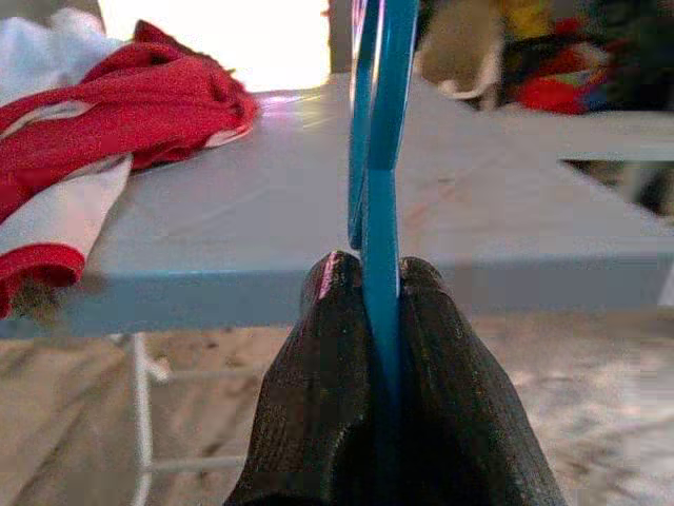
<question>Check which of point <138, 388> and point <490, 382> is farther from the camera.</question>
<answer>Point <138, 388></answer>
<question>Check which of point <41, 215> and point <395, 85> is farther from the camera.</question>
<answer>Point <41, 215></answer>
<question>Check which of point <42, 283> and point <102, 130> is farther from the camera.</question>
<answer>Point <102, 130></answer>
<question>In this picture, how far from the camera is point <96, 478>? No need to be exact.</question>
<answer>About 86 cm</answer>
